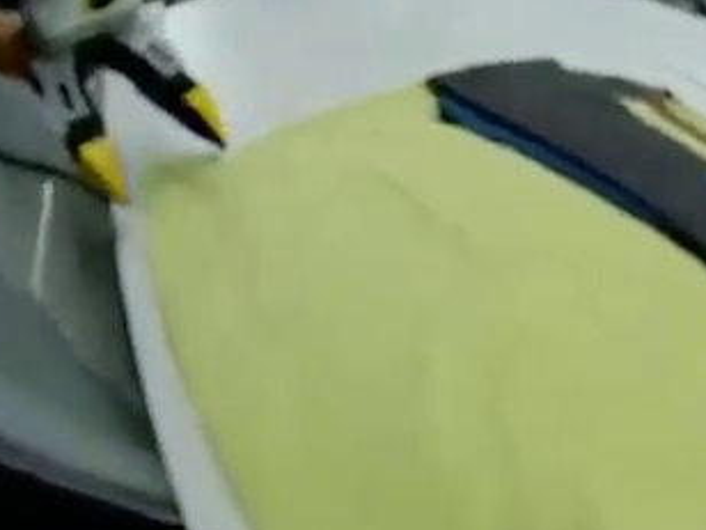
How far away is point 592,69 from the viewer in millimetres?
425

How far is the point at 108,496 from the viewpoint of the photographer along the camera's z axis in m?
0.137

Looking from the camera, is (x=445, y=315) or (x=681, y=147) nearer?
(x=445, y=315)

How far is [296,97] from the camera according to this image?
41.6cm

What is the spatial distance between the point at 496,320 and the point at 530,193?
0.100 metres

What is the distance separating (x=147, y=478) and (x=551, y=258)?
0.196 metres

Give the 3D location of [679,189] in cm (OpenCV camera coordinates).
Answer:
(19.0, -5.1, 23.4)

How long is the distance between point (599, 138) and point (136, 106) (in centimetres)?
47.1

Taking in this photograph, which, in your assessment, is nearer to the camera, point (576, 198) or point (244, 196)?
point (576, 198)

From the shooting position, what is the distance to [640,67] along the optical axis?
1.453 ft

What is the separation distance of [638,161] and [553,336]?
16.4 centimetres

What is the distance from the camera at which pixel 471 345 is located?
0.576 ft

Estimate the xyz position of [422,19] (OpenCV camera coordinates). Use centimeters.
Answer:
(9.6, -36.7, 64.2)

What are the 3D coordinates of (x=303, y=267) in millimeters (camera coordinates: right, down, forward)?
(-23, 1, 224)

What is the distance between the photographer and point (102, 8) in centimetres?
25.5

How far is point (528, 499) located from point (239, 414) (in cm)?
10.4

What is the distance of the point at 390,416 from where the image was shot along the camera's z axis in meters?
0.156

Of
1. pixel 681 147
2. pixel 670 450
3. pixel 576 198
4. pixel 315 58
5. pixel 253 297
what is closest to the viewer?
pixel 670 450

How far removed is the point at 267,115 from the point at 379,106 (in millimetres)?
94

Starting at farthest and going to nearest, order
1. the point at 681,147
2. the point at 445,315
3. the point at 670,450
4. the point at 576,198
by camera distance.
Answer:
the point at 681,147
the point at 576,198
the point at 445,315
the point at 670,450

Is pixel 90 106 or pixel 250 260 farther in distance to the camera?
pixel 90 106

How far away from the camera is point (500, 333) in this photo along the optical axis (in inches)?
7.01

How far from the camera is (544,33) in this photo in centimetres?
55.6
